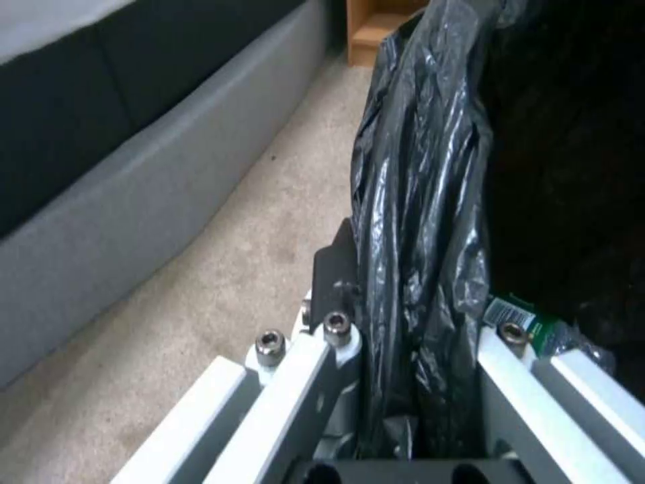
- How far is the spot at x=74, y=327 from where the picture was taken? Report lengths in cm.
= 51.0
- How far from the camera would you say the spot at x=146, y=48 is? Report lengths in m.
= 0.487
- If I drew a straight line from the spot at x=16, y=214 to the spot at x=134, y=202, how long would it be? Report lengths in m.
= 0.139
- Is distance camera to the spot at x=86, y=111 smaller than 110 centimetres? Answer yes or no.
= Yes
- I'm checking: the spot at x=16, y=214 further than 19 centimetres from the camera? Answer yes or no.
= Yes
